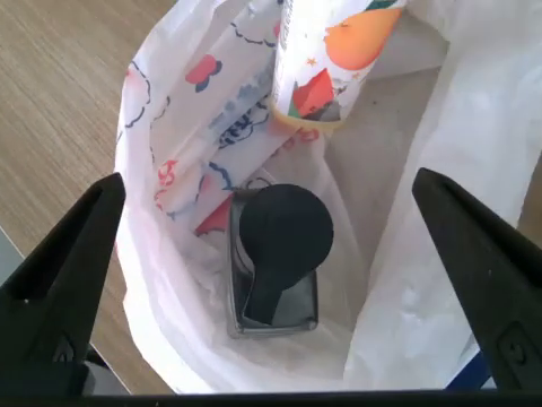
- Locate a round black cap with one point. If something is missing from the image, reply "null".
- x=276, y=259
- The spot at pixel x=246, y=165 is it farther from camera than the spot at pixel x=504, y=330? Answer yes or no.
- yes
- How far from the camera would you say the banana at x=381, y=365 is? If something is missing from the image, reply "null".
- null
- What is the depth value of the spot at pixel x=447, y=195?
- about 10.8cm
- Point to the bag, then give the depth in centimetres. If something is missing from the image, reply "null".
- x=160, y=147, 23.3cm
